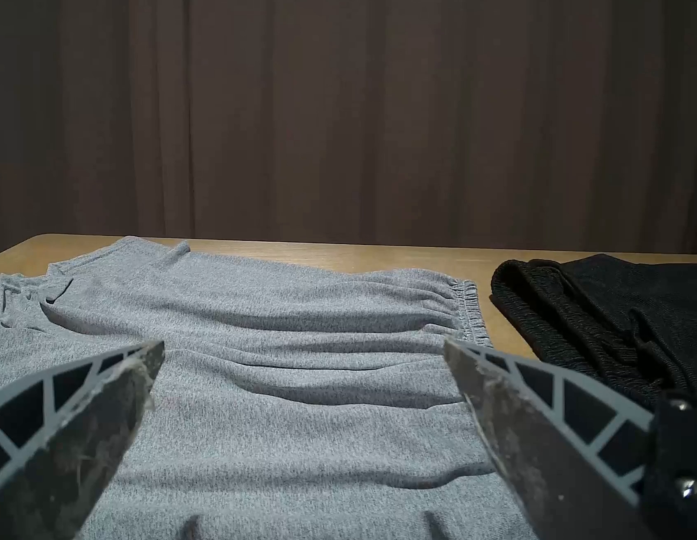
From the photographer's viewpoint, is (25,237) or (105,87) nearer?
(105,87)

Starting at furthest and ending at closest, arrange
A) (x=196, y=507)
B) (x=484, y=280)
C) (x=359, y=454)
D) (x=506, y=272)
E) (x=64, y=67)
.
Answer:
(x=64, y=67)
(x=484, y=280)
(x=506, y=272)
(x=359, y=454)
(x=196, y=507)

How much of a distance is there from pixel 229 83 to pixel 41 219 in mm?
628

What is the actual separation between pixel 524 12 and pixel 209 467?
1.099m

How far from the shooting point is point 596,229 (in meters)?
1.085

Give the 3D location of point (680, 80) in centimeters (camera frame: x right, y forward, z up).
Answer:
(92.5, 95.4, 50.2)

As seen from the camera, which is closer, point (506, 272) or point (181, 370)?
point (181, 370)

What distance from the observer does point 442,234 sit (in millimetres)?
1069

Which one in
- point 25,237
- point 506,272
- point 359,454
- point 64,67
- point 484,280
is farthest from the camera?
point 25,237

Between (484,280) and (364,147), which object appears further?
(364,147)

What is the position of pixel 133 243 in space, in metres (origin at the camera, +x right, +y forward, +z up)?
(-0.255, 0.449, 0.029)

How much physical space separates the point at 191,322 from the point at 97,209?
0.876 meters

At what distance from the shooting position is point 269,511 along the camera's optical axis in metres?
0.162

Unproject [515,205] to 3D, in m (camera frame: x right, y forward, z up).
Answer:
(0.440, 1.045, 0.165)

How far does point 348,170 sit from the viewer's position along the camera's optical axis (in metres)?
0.999

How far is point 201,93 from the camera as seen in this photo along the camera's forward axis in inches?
35.08

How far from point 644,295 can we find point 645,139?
91.3 centimetres

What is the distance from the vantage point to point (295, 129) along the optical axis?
94.9 cm

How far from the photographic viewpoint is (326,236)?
1054 mm

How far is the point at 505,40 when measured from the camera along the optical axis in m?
0.895

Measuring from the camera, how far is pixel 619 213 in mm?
1075

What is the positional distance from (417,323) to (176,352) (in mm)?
176

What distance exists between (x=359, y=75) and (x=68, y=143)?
75.5 cm
